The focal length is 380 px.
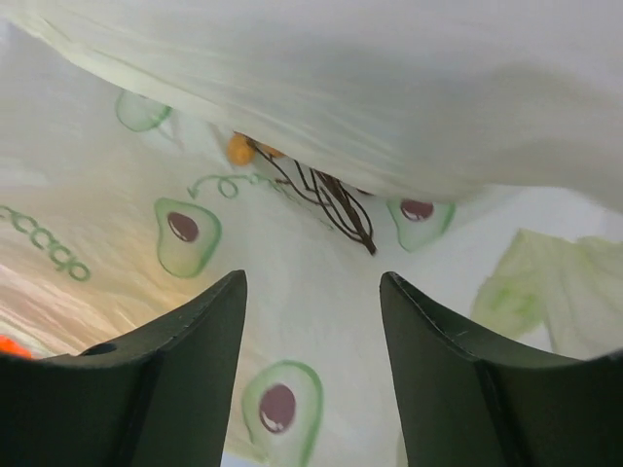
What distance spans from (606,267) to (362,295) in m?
0.17

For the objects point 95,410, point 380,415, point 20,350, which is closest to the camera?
point 95,410

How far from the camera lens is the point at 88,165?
0.31 meters

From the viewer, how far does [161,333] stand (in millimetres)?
88

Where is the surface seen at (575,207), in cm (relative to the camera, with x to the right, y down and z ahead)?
(18.5, -1.5, 27.0)

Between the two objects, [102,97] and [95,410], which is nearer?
[95,410]

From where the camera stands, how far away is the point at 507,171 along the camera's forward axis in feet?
0.90

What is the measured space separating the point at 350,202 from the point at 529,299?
0.15m

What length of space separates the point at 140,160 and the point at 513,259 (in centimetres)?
29.2

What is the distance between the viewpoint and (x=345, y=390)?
0.30m

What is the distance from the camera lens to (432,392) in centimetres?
8.5

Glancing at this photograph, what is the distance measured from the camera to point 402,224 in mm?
286

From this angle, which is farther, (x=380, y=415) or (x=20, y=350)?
(x=380, y=415)

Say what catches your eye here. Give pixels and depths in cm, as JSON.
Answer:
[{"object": "dark stalk", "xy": [331, 199], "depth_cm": 29.1}]

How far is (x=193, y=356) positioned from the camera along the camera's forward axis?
0.09 m

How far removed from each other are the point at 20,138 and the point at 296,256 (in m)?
0.24

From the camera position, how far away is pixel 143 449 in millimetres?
69

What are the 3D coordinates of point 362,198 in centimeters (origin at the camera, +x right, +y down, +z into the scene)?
(3.6, -2.3, 28.8)
